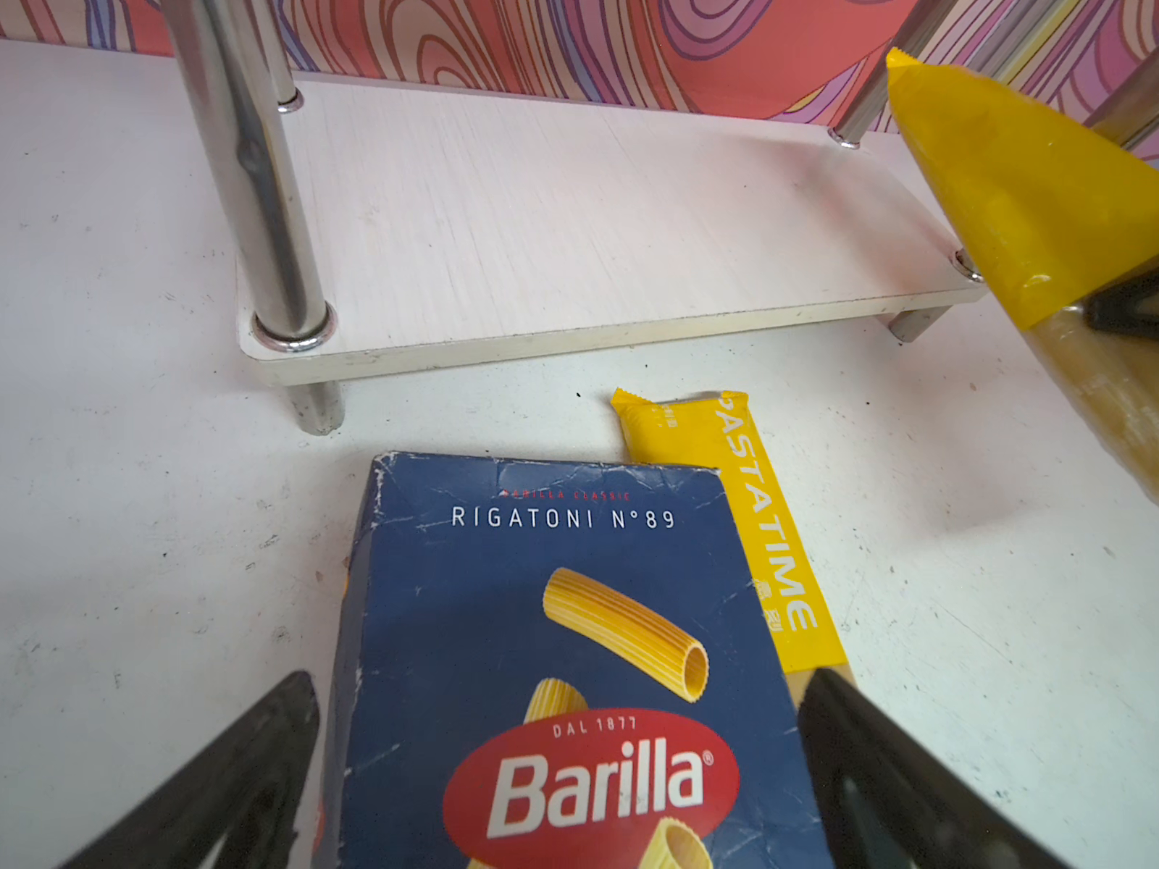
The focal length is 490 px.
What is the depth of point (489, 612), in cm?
15.7
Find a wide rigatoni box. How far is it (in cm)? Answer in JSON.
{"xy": [559, 710], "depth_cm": 14.7}
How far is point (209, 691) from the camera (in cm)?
18.3
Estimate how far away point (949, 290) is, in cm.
34.5
